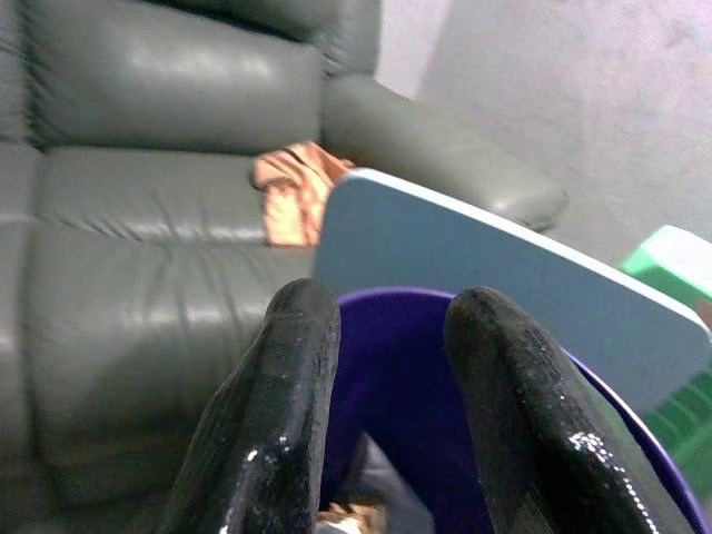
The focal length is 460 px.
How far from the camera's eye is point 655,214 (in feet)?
3.095

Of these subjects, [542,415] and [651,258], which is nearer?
[542,415]

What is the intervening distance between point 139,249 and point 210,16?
20.82 inches

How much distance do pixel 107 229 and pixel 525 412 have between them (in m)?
0.627

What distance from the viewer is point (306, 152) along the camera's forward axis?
86.6 centimetres

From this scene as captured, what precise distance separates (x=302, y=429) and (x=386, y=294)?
0.985ft

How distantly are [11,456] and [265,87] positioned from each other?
705 mm

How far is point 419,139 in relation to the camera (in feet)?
2.758

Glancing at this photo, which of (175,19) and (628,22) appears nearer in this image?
(175,19)

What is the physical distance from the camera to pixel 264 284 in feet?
1.849

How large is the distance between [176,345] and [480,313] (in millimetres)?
456

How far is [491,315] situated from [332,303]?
0.031 meters

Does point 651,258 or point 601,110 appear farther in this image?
point 601,110

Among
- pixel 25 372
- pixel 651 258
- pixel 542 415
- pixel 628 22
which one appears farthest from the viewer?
pixel 628 22

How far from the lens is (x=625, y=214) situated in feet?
3.262

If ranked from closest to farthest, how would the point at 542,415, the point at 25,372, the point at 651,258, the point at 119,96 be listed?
the point at 542,415 < the point at 25,372 < the point at 651,258 < the point at 119,96

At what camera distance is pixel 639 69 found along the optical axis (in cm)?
95.4

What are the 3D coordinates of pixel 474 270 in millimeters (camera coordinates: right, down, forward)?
(107, 2, 429)

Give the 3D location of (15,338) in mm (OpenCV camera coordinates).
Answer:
(-324, 65, 420)

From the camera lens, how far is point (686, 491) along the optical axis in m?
0.285

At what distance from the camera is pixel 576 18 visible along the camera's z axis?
106.0cm

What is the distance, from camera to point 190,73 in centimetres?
80.8

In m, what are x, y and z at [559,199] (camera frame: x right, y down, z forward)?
(0.350, -0.123, 0.798)
